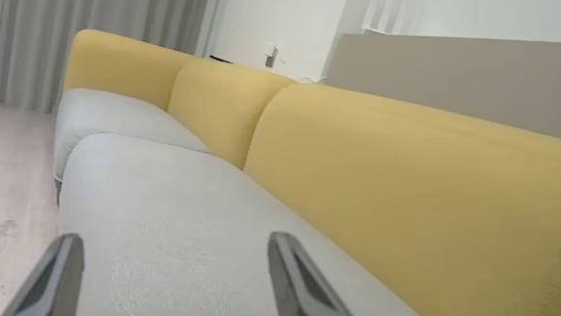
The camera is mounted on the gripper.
Q: Which is closer to the camera if you compare the spot at (38, 50) and the spot at (153, 51)?
A: The spot at (153, 51), it seems.
Q: If you measured from the camera, would the spot at (390, 75) or the spot at (431, 294) be closer?
A: That would be the spot at (431, 294).
Q: So how far away from us is the spot at (198, 183) in this picture?
A: Close to 1.12 m.
